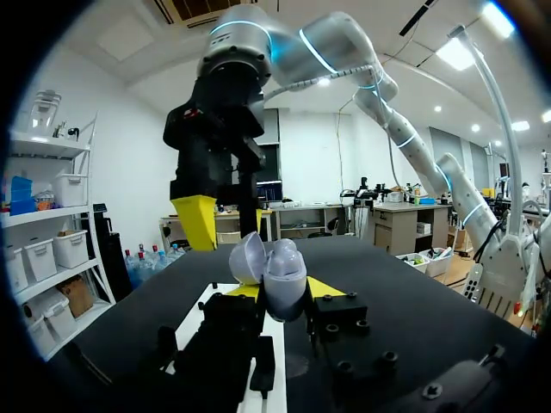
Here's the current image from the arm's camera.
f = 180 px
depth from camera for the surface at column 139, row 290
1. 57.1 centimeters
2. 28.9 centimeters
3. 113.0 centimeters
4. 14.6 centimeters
2.

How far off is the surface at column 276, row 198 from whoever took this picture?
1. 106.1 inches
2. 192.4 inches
1.

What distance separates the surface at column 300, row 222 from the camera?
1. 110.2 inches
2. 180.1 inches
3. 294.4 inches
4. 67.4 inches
1.

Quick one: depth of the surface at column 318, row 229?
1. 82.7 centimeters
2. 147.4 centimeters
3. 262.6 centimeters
3.

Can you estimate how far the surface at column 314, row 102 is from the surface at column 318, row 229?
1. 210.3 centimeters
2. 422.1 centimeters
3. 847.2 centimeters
1.

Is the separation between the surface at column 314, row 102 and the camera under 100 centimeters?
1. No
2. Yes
1.

